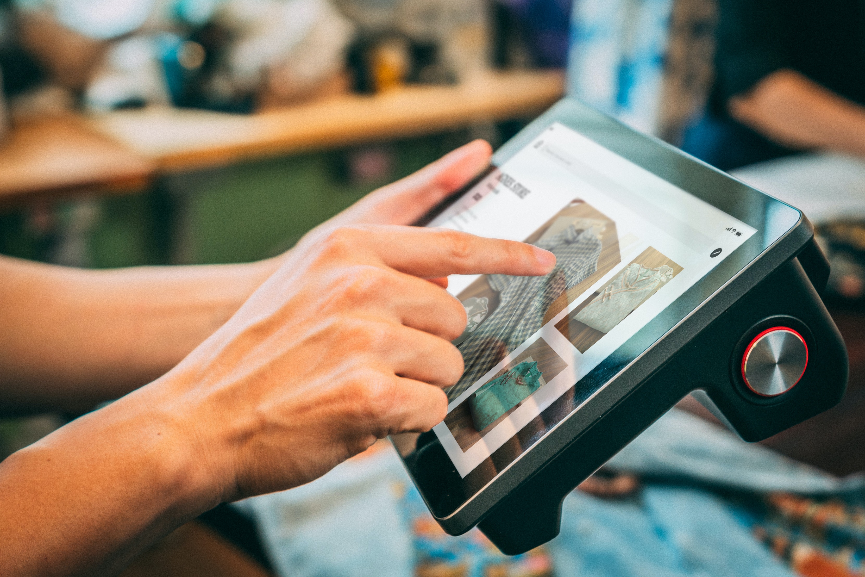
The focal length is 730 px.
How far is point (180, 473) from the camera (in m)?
0.34
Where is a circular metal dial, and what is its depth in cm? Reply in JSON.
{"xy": [774, 361], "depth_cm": 33.7}
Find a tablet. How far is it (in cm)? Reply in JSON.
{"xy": [586, 303], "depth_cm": 35.1}
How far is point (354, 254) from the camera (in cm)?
36.0
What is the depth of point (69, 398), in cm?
45.5
